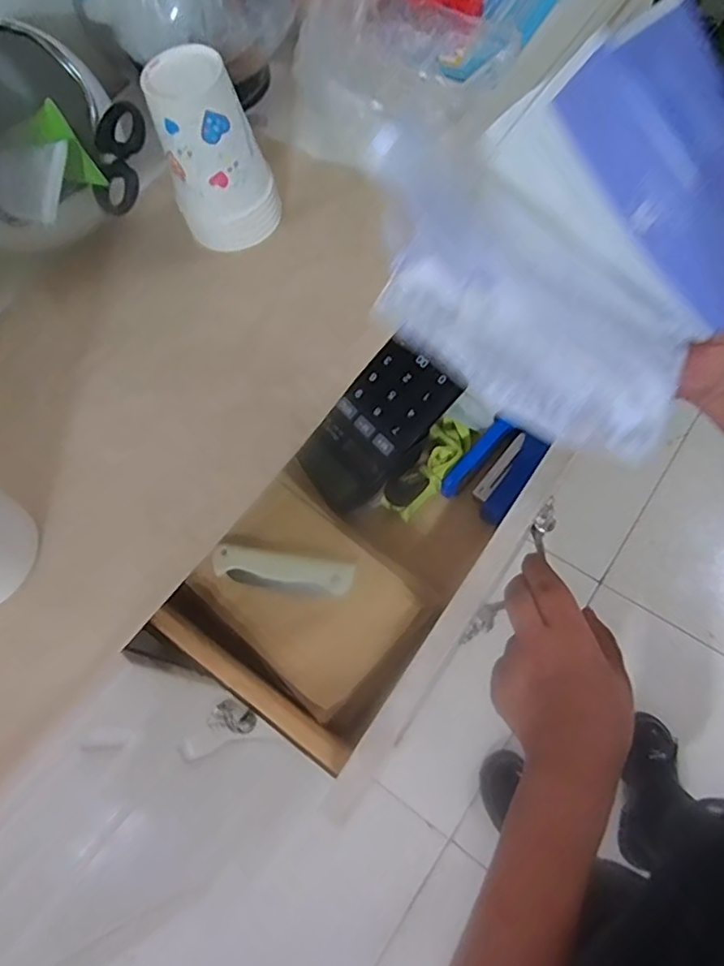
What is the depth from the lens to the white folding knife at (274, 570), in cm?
42.6
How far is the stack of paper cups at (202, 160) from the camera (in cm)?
40.3
